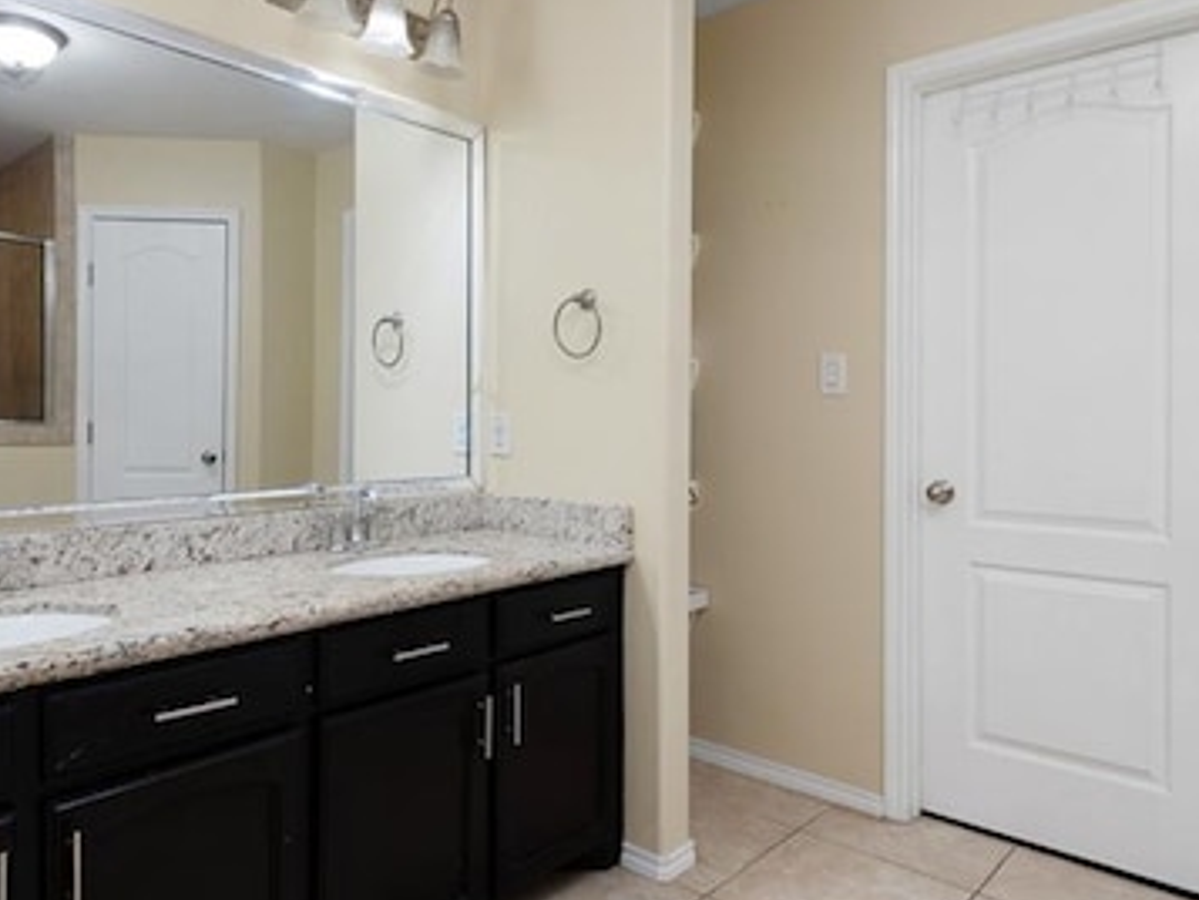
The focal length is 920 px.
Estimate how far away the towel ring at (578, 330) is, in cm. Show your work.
Endpoints: (578, 290), (578, 361)
Actual size ≈ 18.6 cm
Size in pixels = 361 - 290 = 71 px
Depth = focal length · actual size / size in pixels = 920 · 18.6 / 71 = 241.0 cm
